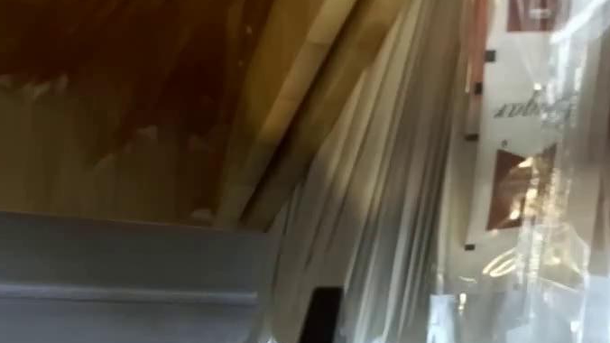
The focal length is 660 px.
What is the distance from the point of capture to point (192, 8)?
223 mm

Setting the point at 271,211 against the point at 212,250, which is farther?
the point at 212,250

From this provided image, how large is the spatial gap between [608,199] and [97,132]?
184mm

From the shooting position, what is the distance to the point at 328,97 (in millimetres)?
206

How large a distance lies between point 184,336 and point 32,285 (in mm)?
63

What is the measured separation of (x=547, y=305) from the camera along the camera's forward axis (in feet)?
0.679

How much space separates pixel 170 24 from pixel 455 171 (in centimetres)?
10.7

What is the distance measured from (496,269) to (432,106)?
0.054m

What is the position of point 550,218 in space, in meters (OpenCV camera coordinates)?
(0.075, 0.014, 0.195)

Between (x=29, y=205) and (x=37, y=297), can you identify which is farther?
(x=37, y=297)

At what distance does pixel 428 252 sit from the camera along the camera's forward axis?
0.204m

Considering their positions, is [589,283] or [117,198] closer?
[589,283]

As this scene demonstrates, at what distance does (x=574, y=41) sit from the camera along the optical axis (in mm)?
180

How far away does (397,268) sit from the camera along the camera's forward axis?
8.30 inches

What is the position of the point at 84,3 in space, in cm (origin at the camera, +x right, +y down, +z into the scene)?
(-6.9, -5.3, 22.8)

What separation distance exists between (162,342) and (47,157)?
92 millimetres

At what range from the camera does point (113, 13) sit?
0.757 ft

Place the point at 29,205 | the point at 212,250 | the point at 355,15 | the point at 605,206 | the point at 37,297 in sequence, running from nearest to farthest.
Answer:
1. the point at 355,15
2. the point at 605,206
3. the point at 29,205
4. the point at 37,297
5. the point at 212,250

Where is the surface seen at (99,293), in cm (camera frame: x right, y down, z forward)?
(-8.3, 5.1, 28.4)

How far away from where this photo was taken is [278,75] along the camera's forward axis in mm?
211

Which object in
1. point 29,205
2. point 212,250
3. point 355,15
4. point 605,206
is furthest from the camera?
point 212,250

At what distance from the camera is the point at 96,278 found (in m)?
0.284

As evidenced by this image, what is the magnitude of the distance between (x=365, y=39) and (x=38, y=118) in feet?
0.423
